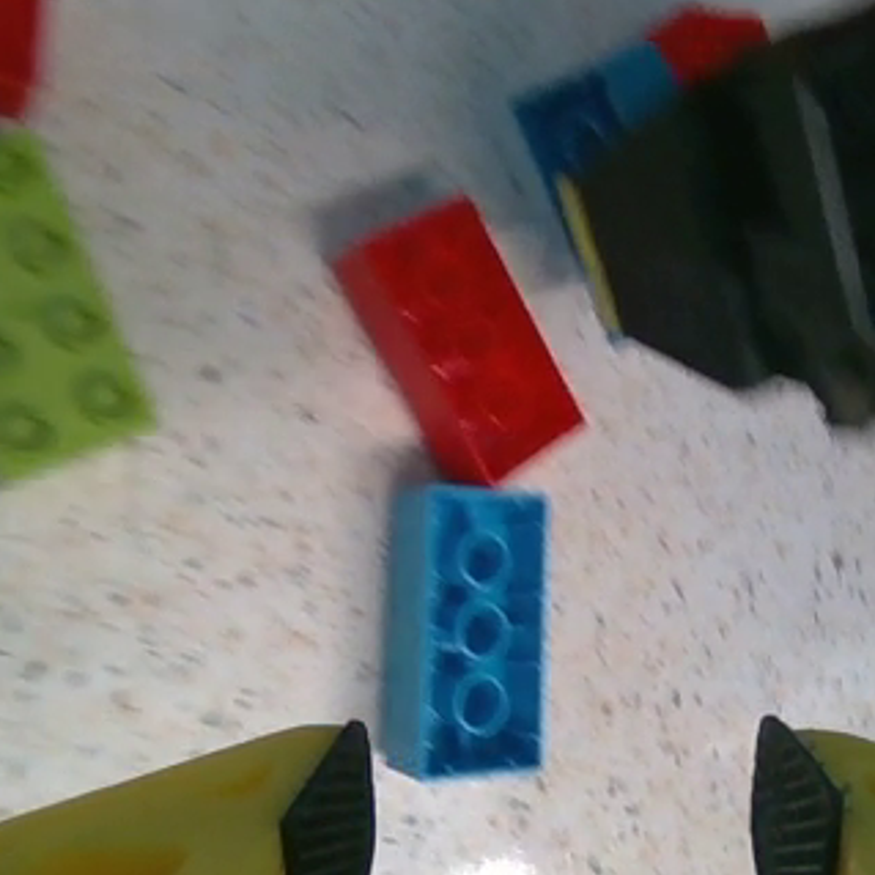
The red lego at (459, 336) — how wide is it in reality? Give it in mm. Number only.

36

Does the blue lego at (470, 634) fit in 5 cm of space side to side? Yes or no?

yes

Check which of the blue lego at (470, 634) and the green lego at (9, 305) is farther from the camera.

blue lego

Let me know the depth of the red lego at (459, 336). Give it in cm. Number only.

25.1

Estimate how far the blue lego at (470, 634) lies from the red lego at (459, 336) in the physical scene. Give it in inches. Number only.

2.7

